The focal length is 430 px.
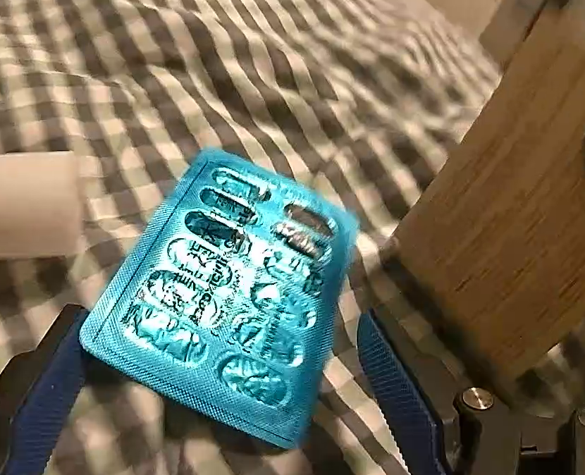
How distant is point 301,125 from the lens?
204mm

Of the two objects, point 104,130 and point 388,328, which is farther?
point 104,130

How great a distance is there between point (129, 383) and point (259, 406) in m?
0.034

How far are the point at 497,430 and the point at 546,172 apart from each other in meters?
0.078

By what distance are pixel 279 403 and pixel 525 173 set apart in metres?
0.096

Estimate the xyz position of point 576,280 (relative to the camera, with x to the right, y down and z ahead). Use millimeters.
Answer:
(88, 15, 112)

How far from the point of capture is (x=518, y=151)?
0.118m

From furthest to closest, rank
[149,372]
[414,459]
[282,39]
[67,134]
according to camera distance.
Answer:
[282,39] → [67,134] → [149,372] → [414,459]

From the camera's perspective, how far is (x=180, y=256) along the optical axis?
0.391 ft

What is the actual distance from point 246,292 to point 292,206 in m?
0.036

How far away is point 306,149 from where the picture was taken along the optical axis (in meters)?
0.202

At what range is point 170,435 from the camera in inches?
4.09

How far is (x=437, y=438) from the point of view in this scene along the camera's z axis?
7.3 centimetres

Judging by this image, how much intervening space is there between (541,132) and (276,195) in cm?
8.8

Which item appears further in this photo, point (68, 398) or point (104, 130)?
point (104, 130)

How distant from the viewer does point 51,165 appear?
108 mm

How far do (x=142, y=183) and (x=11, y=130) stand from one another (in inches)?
2.25

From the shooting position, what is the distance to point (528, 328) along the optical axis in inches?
4.98

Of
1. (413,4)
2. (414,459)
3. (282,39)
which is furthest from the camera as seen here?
(413,4)

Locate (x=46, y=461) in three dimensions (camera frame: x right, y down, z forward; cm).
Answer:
(-4.8, 4.8, 7.1)

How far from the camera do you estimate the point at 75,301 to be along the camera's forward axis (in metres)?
0.114

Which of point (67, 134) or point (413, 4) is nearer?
point (67, 134)

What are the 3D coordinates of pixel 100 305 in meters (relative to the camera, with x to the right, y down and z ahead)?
(-0.049, 0.019, 0.104)
